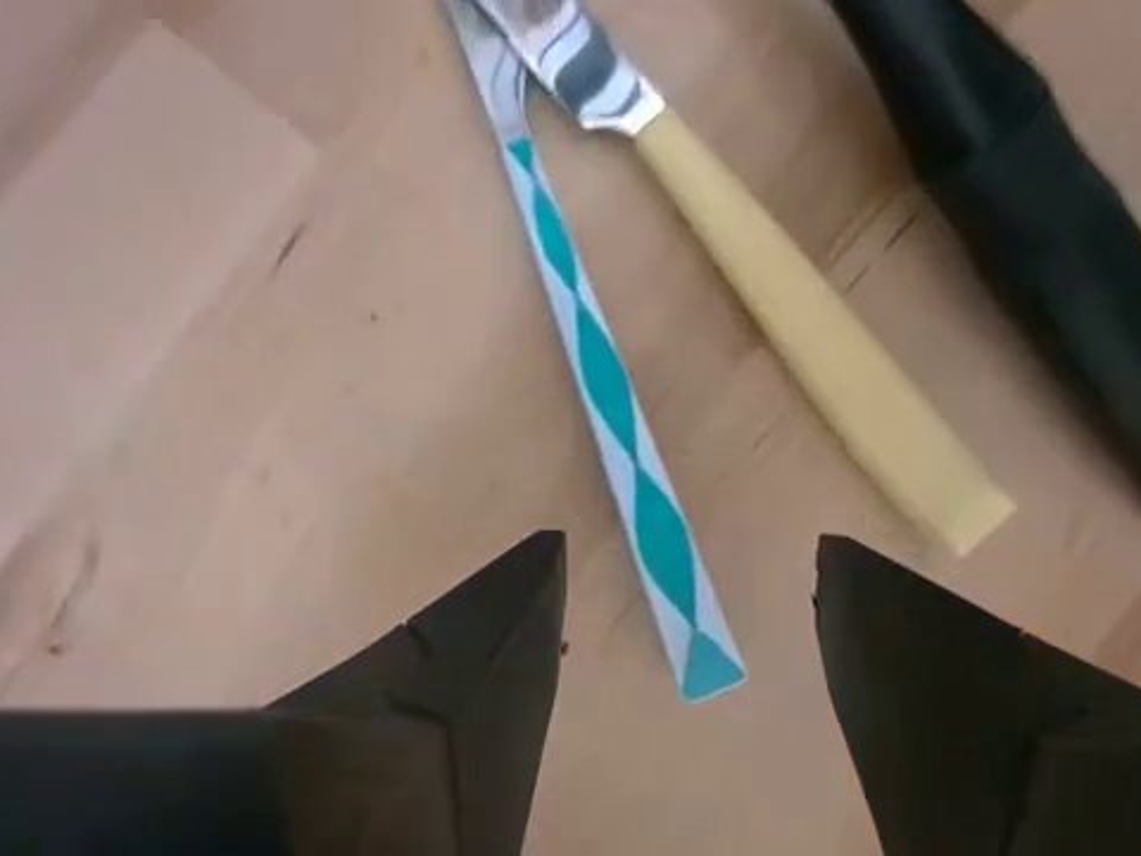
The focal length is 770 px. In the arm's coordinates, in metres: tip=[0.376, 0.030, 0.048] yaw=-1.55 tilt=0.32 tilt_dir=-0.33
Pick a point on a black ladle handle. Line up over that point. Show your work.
Black ladle handle: at (1066, 238)
Spot straight below the gripper: (656, 513)
Error right in the image: about 0.078 m
Error up in the image: about 0.054 m
Image right, in the arm's axes = (cos(yaw), sin(yaw)) = (cos(-1.55), sin(-1.55)) = (0.021, -1.000)
Image up, in the arm's axes = (-sin(yaw), cos(yaw)) = (1.000, 0.021)
Move = error right * image right + error up * image up = 0.078 * (0.021, -1.000) + 0.054 * (1.000, 0.021) = (0.056, -0.077) m
Goal = tip + move = (0.376, 0.030) + (0.056, -0.077) = (0.432, -0.047) m
Length of the move = sqrt(0.056^2 + (-0.077)^2) = 0.095 m
Already lined up (within 0.02 m)? 0.095 >= 0.02, so no
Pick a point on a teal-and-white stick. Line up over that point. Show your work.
Teal-and-white stick: at (602, 405)
Spot straight below the gripper: (656, 513)
Error right in the image: about -0.012 m
Error up in the image: about 0.022 m
Image right, in the arm's axes = (cos(yaw), sin(yaw)) = (cos(-1.55), sin(-1.55)) = (0.021, -1.000)
Image up, in the arm's axes = (-sin(yaw), cos(yaw)) = (1.000, 0.021)
Move = error right * image right + error up * image up = -0.012 * (0.021, -1.000) + 0.022 * (1.000, 0.021) = (0.022, 0.012) m
Goal = tip + move = (0.376, 0.030) + (0.022, 0.012) = (0.398, 0.042) m
Length of the move = sqrt(0.022^2 + 0.012^2) = 0.025 m
Already lined up (within 0.02 m)? 0.025 >= 0.02, so no
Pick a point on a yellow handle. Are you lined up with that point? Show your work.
Yellow handle: at (816, 357)
Spot straight below the gripper: (656, 513)
Error right in the image: about 0.033 m
Error up in the image: about 0.031 m
Image right, in the arm's axes = (cos(yaw), sin(yaw)) = (cos(-1.55), sin(-1.55)) = (0.021, -1.000)
Image up, in the arm's axes = (-sin(yaw), cos(yaw)) = (1.000, 0.021)
Move = error right * image right + error up * image up = 0.033 * (0.021, -1.000) + 0.031 * (1.000, 0.021) = (0.032, -0.032) m
Goal = tip + move = (0.376, 0.030) + (0.032, -0.032) = (0.408, -0.002) m
Length of the move = sqrt(0.032^2 + (-0.032)^2) = 0.045 m
Lined up (within 0.02 m)? 0.045 >= 0.02, so no
